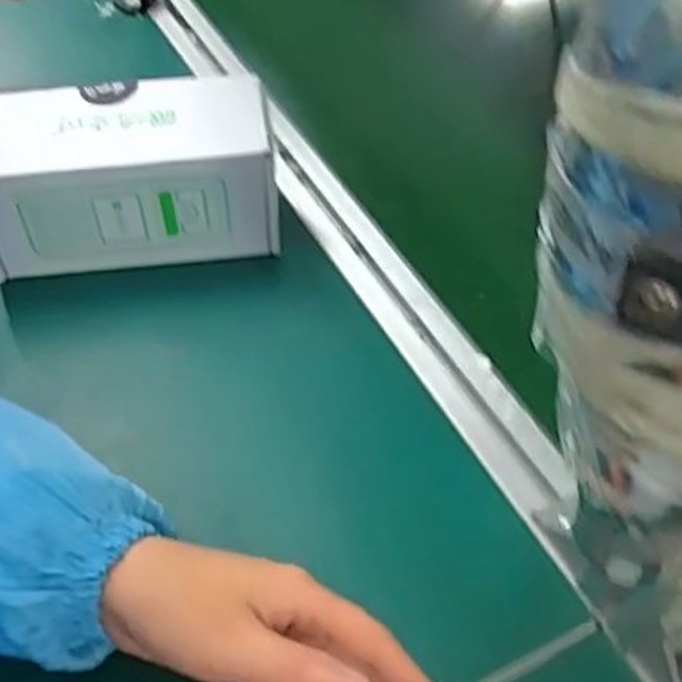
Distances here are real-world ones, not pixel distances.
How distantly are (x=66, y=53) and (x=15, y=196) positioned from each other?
0.38m

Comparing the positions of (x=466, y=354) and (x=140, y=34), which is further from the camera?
(x=140, y=34)

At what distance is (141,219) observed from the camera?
0.51 metres

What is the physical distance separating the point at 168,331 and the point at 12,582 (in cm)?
22.8

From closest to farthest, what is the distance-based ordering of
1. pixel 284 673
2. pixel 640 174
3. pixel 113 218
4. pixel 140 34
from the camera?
pixel 640 174 → pixel 284 673 → pixel 113 218 → pixel 140 34

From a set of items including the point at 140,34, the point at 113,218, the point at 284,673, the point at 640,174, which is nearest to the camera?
the point at 640,174

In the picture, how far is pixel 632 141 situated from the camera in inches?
5.85

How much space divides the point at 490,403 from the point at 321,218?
0.625 ft

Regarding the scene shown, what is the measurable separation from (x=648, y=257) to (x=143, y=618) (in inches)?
9.61

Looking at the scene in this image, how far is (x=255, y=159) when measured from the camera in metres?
0.49

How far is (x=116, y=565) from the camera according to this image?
32.6 cm

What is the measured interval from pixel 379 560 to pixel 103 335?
22.3 cm

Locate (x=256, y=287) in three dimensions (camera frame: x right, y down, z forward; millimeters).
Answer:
(-55, -35, 536)

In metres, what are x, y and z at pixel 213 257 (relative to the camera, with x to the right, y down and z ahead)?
(-0.085, -0.055, 0.550)

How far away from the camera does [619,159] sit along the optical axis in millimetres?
153

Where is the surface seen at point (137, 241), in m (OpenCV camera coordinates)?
(-0.131, -0.064, 0.524)

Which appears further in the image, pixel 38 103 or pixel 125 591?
pixel 38 103

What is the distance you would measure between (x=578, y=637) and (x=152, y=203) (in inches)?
13.25

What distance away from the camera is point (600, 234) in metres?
0.17

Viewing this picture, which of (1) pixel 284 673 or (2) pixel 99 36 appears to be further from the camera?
(2) pixel 99 36

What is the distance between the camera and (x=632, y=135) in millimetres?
148

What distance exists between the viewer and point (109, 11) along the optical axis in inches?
29.90

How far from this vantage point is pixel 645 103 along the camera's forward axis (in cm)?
14.2
